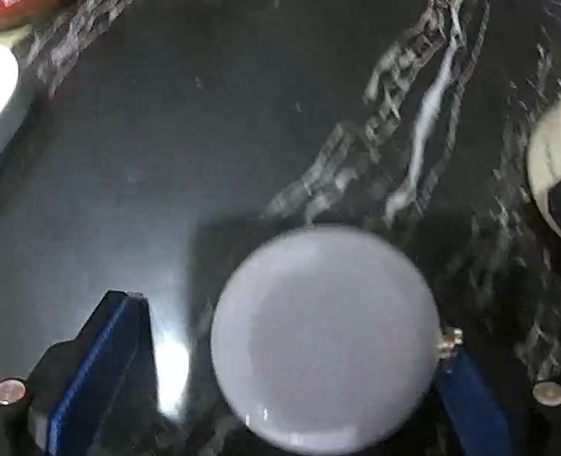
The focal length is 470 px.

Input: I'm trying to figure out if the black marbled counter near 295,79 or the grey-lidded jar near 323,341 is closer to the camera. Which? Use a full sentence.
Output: Of the two, the black marbled counter near 295,79 and the grey-lidded jar near 323,341, the one nearest the camera is the grey-lidded jar.
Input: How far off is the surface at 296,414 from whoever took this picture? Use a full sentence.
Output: The distance between the lens and the surface at 296,414 is 8.9 centimetres.
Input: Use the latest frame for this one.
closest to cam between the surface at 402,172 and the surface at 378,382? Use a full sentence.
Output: Depth-wise, of the surface at 402,172 and the surface at 378,382, the nearer is the surface at 378,382.
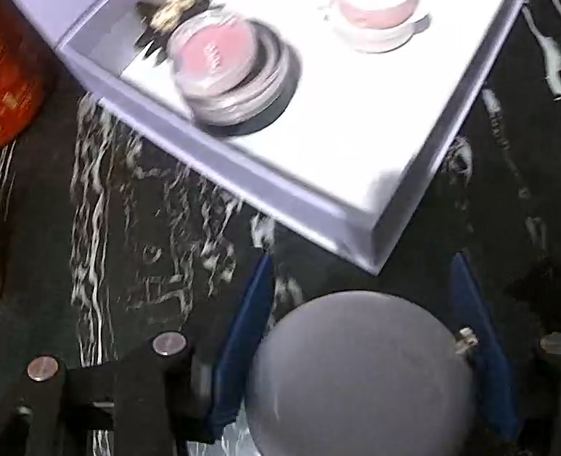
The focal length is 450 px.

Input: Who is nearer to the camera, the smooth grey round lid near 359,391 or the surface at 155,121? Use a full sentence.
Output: Of the smooth grey round lid near 359,391 and the surface at 155,121, the camera is closer to the smooth grey round lid near 359,391.
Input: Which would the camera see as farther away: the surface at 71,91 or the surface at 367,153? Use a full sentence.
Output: Between the surface at 71,91 and the surface at 367,153, the more distant from the lens is the surface at 71,91.
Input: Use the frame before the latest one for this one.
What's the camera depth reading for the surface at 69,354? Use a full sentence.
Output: The surface at 69,354 lies at roughly 8.7 centimetres from the camera.
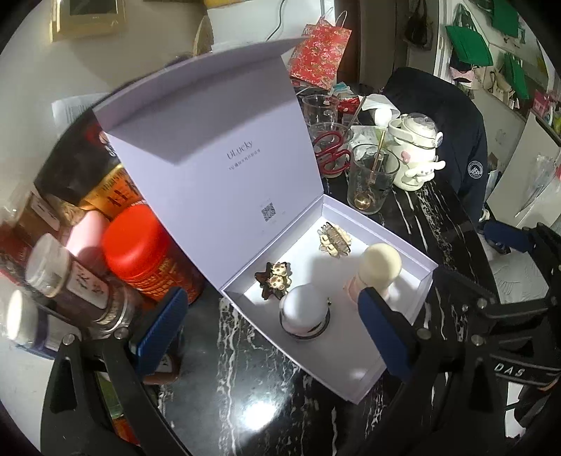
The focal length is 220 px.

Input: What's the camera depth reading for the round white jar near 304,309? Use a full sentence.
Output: The camera is separated from the round white jar near 304,309 by 22.1 centimetres.
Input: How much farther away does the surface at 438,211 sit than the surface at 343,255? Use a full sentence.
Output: Along the optical axis, the surface at 438,211 is offset behind the surface at 343,255 by 5.7 centimetres.
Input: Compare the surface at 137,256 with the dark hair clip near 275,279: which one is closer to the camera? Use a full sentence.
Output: Between the surface at 137,256 and the dark hair clip near 275,279, the one closer to the camera is the surface at 137,256.
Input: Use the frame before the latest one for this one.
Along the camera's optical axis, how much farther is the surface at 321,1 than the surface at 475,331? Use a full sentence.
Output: The surface at 321,1 is more remote from the camera than the surface at 475,331 by 19.2 centimetres.
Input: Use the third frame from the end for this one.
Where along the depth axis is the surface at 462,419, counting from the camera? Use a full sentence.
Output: The distance between the camera and the surface at 462,419 comes out to 8.9 centimetres.
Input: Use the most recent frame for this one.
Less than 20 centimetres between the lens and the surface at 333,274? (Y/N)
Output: N
